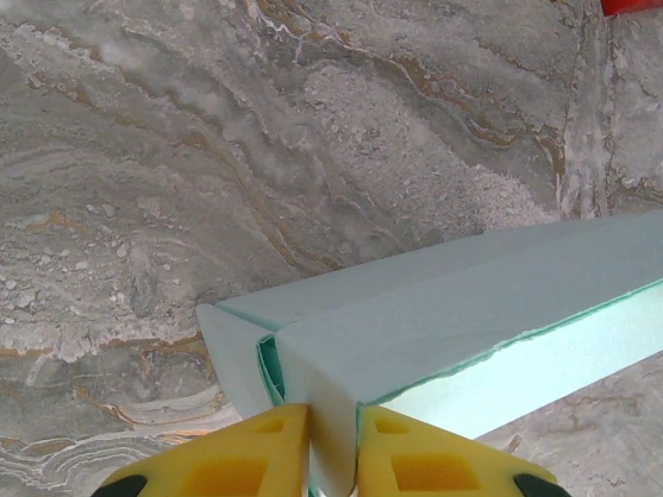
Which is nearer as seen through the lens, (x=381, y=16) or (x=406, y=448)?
(x=406, y=448)

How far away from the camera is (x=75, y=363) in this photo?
17.6 cm

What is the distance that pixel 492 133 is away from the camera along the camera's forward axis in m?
0.263

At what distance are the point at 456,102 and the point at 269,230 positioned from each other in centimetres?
12.7

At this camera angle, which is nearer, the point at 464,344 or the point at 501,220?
the point at 464,344

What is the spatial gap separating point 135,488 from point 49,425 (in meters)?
0.141

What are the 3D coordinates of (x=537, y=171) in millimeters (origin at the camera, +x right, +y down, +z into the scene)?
(120, -45, 274)

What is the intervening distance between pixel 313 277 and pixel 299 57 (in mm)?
104

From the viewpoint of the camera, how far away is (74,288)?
0.581ft

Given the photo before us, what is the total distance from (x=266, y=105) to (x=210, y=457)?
0.568 feet

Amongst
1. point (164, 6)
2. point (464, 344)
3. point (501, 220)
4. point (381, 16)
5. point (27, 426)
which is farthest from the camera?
point (501, 220)

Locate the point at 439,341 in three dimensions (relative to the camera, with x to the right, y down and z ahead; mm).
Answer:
(22, 19, 95)

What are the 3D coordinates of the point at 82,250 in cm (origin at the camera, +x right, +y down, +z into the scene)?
(-9.7, 0.1, 17.9)

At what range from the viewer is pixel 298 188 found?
216mm

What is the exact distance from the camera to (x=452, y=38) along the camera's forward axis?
10.08 inches

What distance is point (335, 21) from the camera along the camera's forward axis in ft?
0.750

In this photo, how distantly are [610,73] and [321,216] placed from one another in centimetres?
22.6

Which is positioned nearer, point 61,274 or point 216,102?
point 61,274

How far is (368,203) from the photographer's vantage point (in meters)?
0.229

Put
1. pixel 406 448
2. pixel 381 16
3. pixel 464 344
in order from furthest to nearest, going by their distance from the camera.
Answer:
pixel 381 16
pixel 464 344
pixel 406 448

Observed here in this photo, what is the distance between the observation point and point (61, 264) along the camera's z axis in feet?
0.577

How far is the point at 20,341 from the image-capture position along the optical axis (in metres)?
0.169
